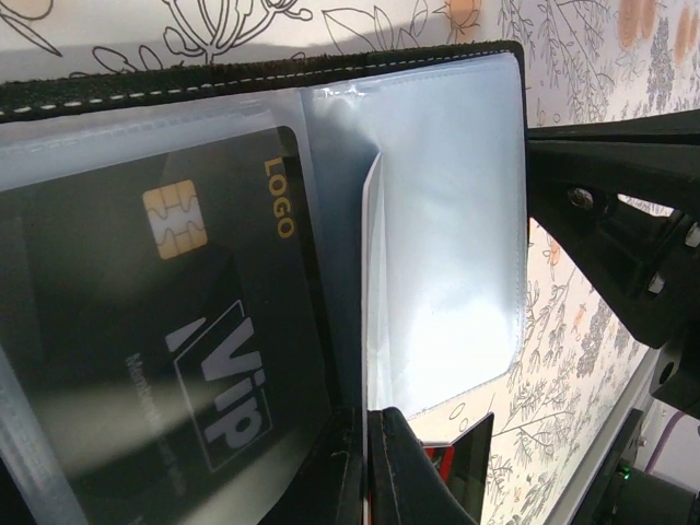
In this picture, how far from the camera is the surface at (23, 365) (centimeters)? It's 6.4cm away.
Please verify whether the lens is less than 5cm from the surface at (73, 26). No
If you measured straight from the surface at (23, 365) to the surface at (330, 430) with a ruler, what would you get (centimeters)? About 4.6cm.
